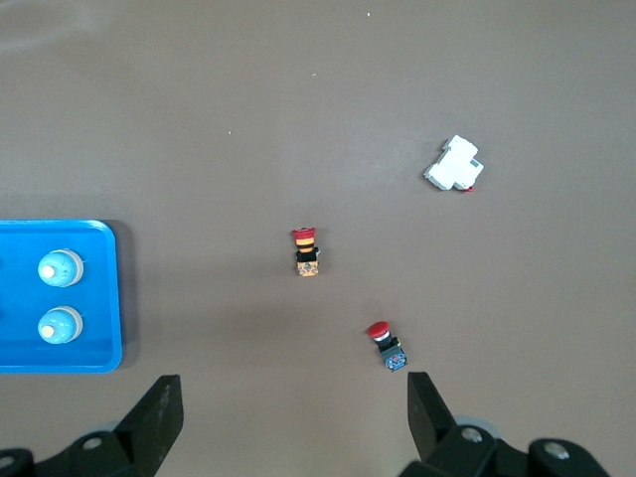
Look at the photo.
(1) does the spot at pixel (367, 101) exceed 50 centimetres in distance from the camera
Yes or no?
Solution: yes
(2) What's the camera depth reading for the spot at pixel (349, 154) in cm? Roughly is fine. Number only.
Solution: 64
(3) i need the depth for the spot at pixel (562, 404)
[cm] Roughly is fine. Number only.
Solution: 67
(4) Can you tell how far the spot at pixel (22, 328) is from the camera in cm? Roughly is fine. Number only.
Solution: 68
